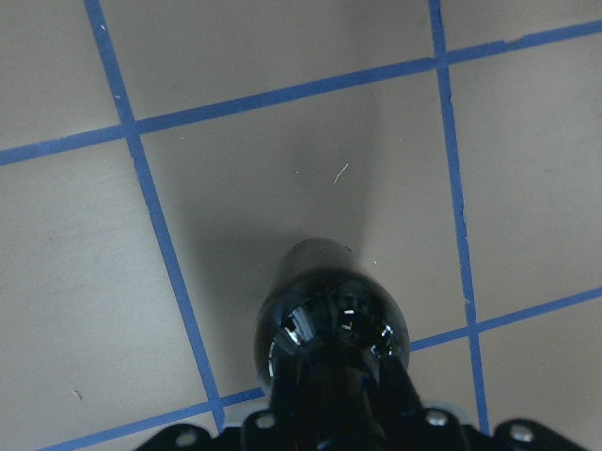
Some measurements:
- Report the point-to-point distance between the surface at 454,158 and the surface at 551,421.
[a] 473 millimetres [b] 127 millimetres [c] 305 millimetres [d] 197 millimetres
- [c]
- Report the point-to-point distance between the surface at 201,76 and the surface at 4,200.
[a] 363 millimetres [b] 168 millimetres [c] 77 millimetres [d] 787 millimetres
- [b]
- Report the point-to-point distance between the surface at 500,110 and the surface at 413,244.
[a] 130 millimetres [b] 78 millimetres [c] 217 millimetres
- [a]
- What depth does the camera see the surface at 268,298 at?
[a] 205 millimetres [b] 291 millimetres [c] 413 millimetres
- [a]
- Depth estimate for the surface at 500,110, please.
[a] 225 millimetres [b] 142 millimetres [c] 354 millimetres
- [c]
- I need to know which is nearer the camera, the surface at 551,421 or the surface at 201,76.
[a] the surface at 201,76 [b] the surface at 551,421
- [a]
